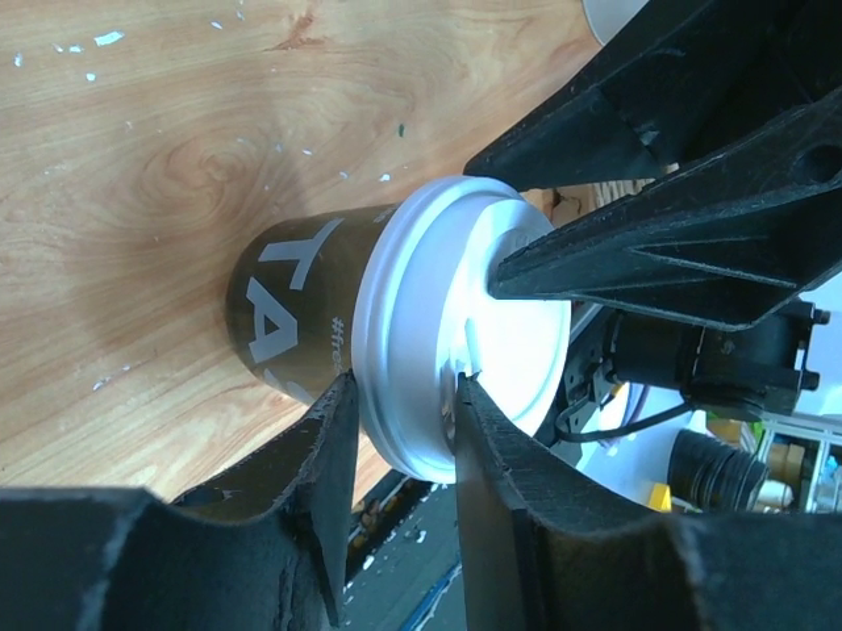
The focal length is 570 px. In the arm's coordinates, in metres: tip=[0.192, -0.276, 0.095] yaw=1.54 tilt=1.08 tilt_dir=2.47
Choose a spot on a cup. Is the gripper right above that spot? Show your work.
Cup: at (337, 314)
Going straight down, the gripper lands at: (282, 361)
Error right in the image ≈ -0.004 m
Error up in the image ≈ 0.018 m
Image right, in the arm's axes = (cos(yaw), sin(yaw)) = (cos(1.54), sin(1.54)) = (0.031, 1.000)
Image up, in the arm's axes = (-sin(yaw), cos(yaw)) = (-1.000, 0.031)
Move = error right × image right + error up × image up = -0.004 × (0.031, 1.000) + 0.018 × (-1.000, 0.031) = (-0.018, -0.003) m
Target = tip + move = (0.192, -0.276) + (-0.018, -0.003) = (0.174, -0.279) m
Length of the move = √((-0.018)² + (-0.003)²) = 0.018 m
Lined up (within 0.02 m)? 0.018 < 0.02, so yes
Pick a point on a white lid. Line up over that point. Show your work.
White lid: at (426, 308)
Going straight down, the gripper lands at: (282, 361)
Error right in the image ≈ -0.006 m (measured parallel to the ground, though from here the point appears right of the landing spot)
Error up in the image ≈ 0.022 m
Image right, in the arm's axes = (cos(yaw), sin(yaw)) = (cos(1.54), sin(1.54)) = (0.031, 1.000)
Image up, in the arm's axes = (-sin(yaw), cos(yaw)) = (-1.000, 0.031)
Move = error right × image right + error up × image up = -0.006 × (0.031, 1.000) + 0.022 × (-1.000, 0.031) = (-0.022, -0.005) m
Target = tip + move = (0.192, -0.276) + (-0.022, -0.005) = (0.170, -0.281) m
Length of the move = √((-0.022)² + (-0.005)²) = 0.023 m
Lined up to begin with (within 0.02 m)? 0.023 ≥ 0.02, so no
